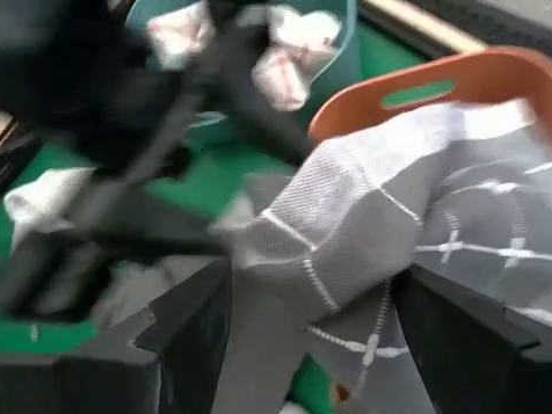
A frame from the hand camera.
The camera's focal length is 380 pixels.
Looking at the image, does the grey checked towel at (x=443, y=190) sit to the right of the end effector?
Yes.

Is the fingertip distance to the orange basket at (x=500, y=74) shorter than 0.41 m?
Yes.

how far up or down should you move the gripper, in its own frame, to line up on the grey checked towel at (x=443, y=190) in m? Just the number. Count down as positive.
-0.021

Along the gripper's forward direction, how far do the fingertips have left to the grey checked towel at (x=443, y=190) in m? Just the number.
0.015

